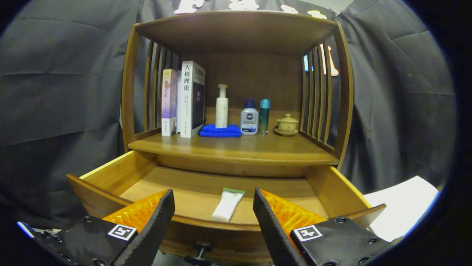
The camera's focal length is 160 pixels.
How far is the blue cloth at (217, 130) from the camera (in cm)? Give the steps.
True span ≈ 12.2 cm
Edges: (200, 130), (240, 130)
Span in pixels = 240 − 200 = 40 px
Distance from the camera = focal length × true span / span in pixels = 160 × 12.2 / 40 = 48.8 cm
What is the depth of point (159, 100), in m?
0.494
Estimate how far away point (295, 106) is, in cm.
59.4
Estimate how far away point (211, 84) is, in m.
0.641
